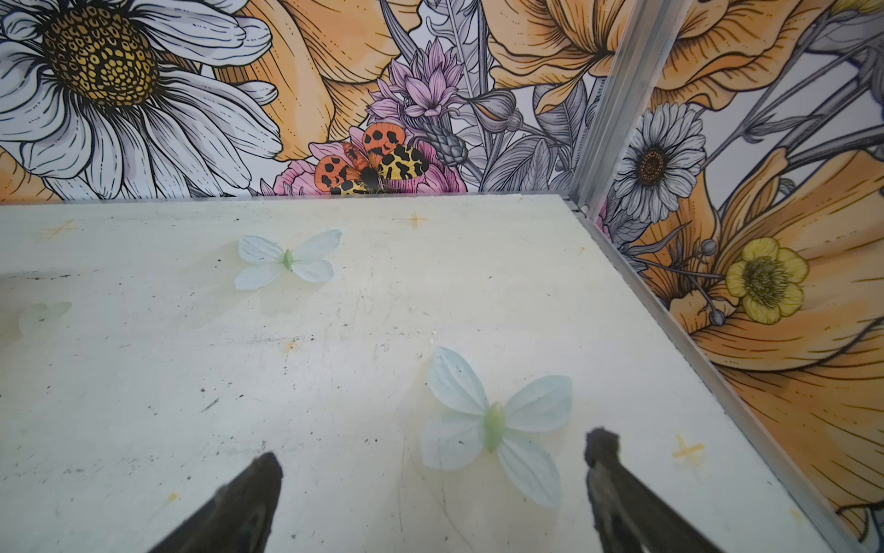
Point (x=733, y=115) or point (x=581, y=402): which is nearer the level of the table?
point (x=581, y=402)
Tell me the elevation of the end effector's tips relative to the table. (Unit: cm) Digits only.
9.8
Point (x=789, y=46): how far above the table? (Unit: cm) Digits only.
17.3
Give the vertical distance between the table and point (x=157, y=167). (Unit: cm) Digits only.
2.2
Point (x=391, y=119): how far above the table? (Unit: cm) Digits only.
7.5
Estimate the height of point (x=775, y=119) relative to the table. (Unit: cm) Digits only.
13.4
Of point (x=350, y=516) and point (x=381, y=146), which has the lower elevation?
point (x=350, y=516)
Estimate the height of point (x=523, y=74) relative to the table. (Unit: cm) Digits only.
12.3
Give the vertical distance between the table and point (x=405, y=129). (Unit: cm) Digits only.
6.4
